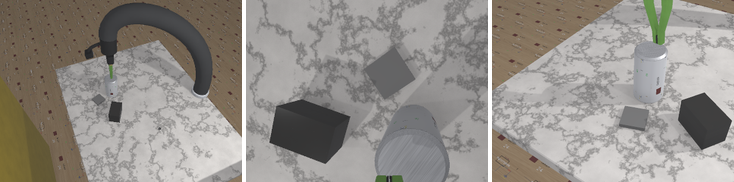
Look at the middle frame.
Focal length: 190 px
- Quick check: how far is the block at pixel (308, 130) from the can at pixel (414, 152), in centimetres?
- About 14.9 centimetres, straight-line.
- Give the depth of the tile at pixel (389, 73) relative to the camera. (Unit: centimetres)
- About 26.8 centimetres.
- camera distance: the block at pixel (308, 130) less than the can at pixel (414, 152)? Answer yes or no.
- No
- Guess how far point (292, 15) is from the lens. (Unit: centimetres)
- About 30.3 centimetres.
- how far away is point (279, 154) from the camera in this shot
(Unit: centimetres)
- I'd estimate 33.8 centimetres.
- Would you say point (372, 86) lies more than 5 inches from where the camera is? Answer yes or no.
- Yes
